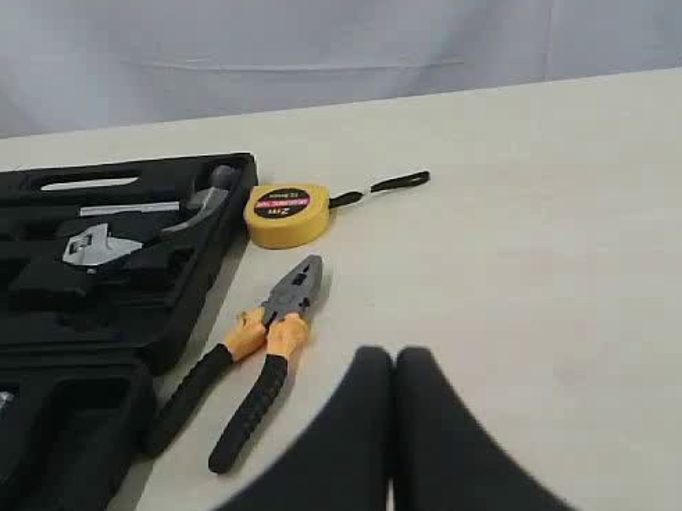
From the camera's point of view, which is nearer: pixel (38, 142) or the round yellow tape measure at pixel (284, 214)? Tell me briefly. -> It's the round yellow tape measure at pixel (284, 214).
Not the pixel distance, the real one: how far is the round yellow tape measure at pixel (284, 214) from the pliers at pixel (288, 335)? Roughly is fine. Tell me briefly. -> I'd say 117 millimetres.
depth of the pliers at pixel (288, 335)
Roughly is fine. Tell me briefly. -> About 387 millimetres.
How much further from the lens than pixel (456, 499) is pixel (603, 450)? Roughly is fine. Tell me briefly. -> Looks like 232 millimetres.
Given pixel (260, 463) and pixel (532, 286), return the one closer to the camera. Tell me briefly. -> Pixel (260, 463) is closer.
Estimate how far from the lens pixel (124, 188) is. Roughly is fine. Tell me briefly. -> Maybe 523 millimetres.
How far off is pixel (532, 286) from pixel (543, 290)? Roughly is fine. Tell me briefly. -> Around 7 millimetres.
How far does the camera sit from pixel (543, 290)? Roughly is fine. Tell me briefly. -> About 388 millimetres from the camera.
